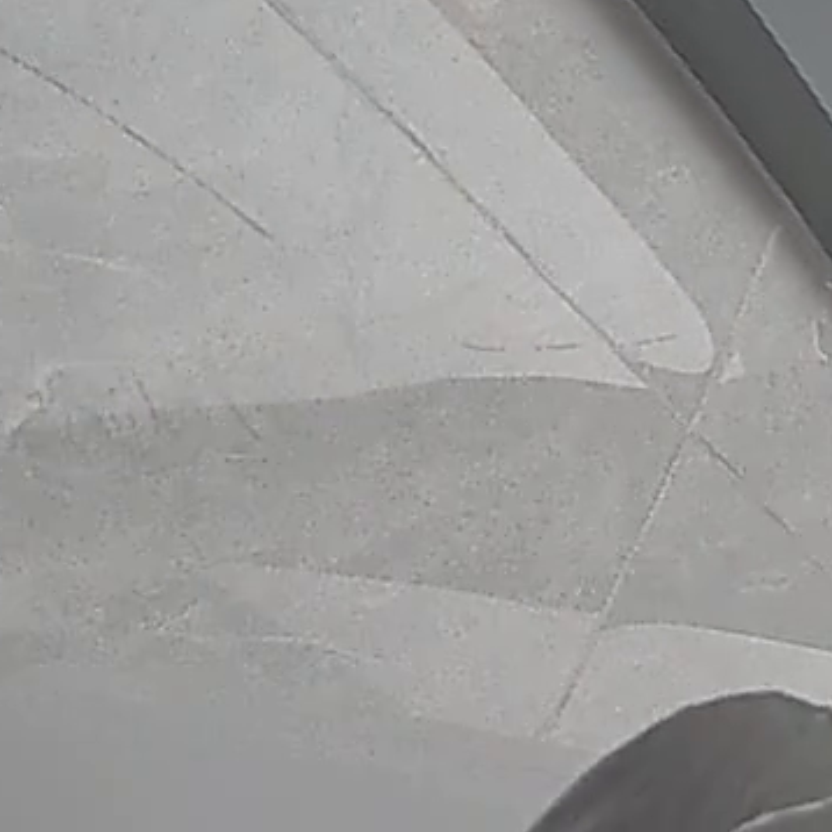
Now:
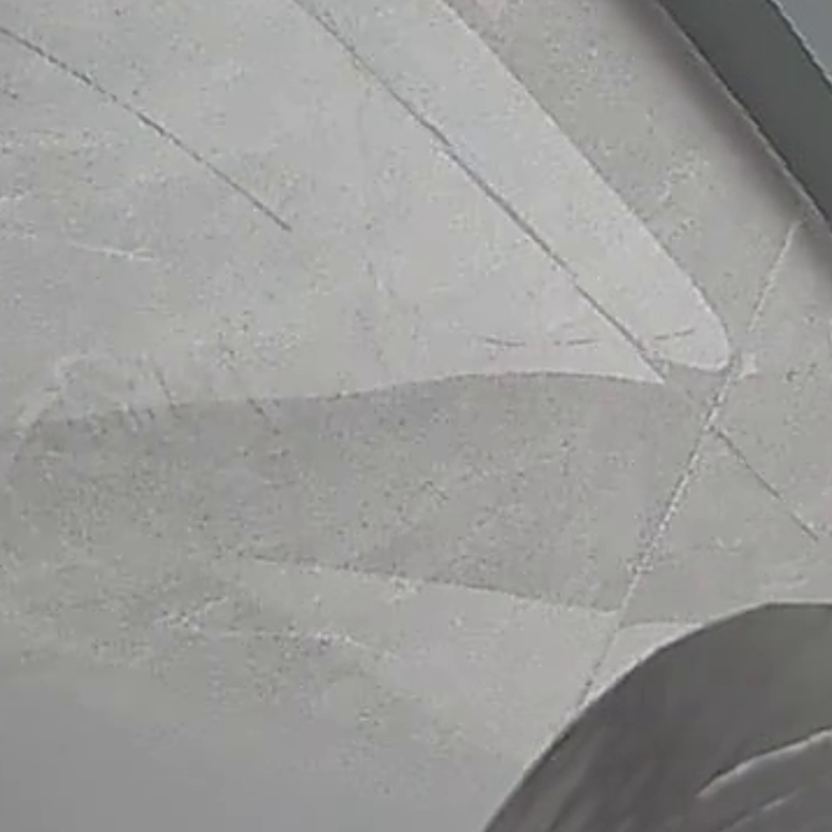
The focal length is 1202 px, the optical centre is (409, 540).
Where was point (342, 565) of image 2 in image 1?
[324, 571]
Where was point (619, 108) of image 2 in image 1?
[599, 114]
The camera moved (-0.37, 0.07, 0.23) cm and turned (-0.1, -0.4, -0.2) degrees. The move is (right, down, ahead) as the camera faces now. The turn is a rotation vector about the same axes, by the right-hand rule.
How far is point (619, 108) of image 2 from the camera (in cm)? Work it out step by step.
Same point in image 1: (599, 114)
Lens distortion: too large to triangulate
Depth: about 42.3 cm
